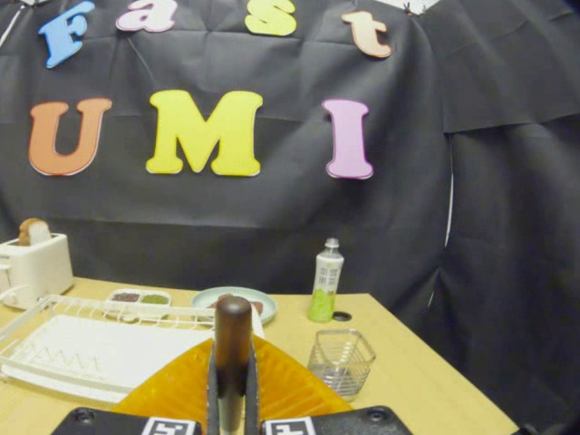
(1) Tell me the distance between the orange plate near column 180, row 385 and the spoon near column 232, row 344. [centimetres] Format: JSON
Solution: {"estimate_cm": 2.5}
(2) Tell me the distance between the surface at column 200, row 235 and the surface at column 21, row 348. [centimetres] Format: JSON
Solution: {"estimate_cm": 61.5}
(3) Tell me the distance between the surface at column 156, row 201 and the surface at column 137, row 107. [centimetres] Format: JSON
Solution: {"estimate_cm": 34.8}
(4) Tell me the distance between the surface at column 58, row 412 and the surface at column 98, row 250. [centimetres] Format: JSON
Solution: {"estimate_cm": 66.6}
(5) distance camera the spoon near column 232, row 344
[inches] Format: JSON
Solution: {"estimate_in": 3.5}
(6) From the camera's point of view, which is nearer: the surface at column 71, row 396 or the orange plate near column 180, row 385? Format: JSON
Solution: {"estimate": "orange plate near column 180, row 385"}
